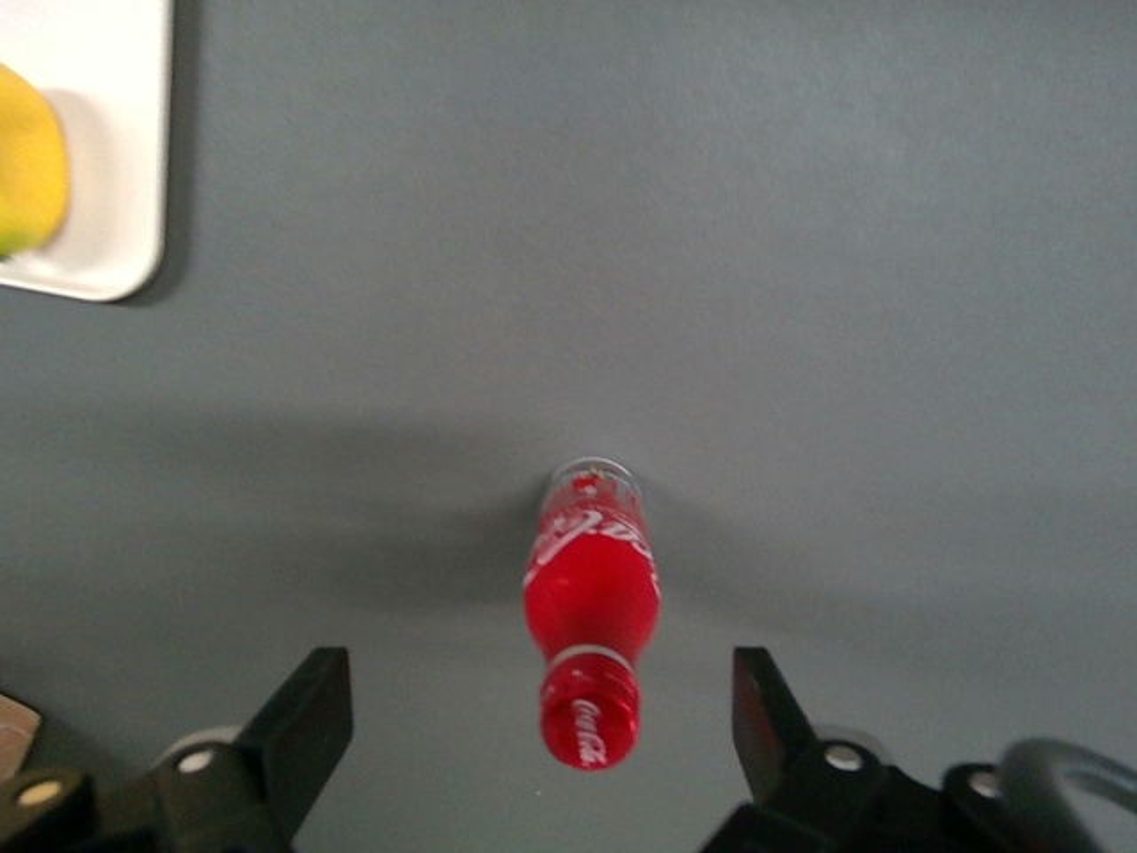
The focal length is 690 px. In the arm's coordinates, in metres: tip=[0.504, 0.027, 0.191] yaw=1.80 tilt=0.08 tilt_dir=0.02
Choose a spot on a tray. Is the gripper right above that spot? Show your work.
Tray: at (127, 212)
Going straight down, the gripper lands at: (565, 450)
Error right in the image ≈ -0.210 m
Error up in the image ≈ 0.124 m
Image right, in the arm's axes = (cos(yaw), sin(yaw)) = (cos(1.80), sin(1.80)) = (-0.227, 0.974)
Image up, in the arm's axes = (-sin(yaw), cos(yaw)) = (-0.974, -0.227)
Move = error right * image right + error up * image up = -0.210 * (-0.227, 0.974) + 0.124 * (-0.974, -0.227) = (-0.073, -0.233) m
Target = tip + move = (0.504, 0.027) + (-0.073, -0.233) = (0.431, -0.206) m
Distance to move = sqrt((-0.073)^2 + (-0.233)^2) = 0.244 m
Lined up (within 0.02 m)? 0.244 >= 0.02, so no
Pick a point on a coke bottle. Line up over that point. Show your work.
Coke bottle: at (590, 629)
Going straight down, the gripper lands at: (565, 450)
Error right in the image ≈ 0.012 m
Error up in the image ≈ -0.021 m
Image right, in the arm's axes = (cos(yaw), sin(yaw)) = (cos(1.80), sin(1.80)) = (-0.227, 0.974)
Image up, in the arm's axes = (-sin(yaw), cos(yaw)) = (-0.974, -0.227)
Move = error right * image right + error up * image up = 0.012 * (-0.227, 0.974) + (-0.021) * (-0.974, -0.227) = (0.018, 0.016) m
Target = tip + move = (0.504, 0.027) + (0.018, 0.016) = (0.522, 0.043) m
Distance to move = sqrt(0.018^2 + 0.016^2) = 0.024 m
Lined up already (within 0.02 m)? 0.024 >= 0.02, so no
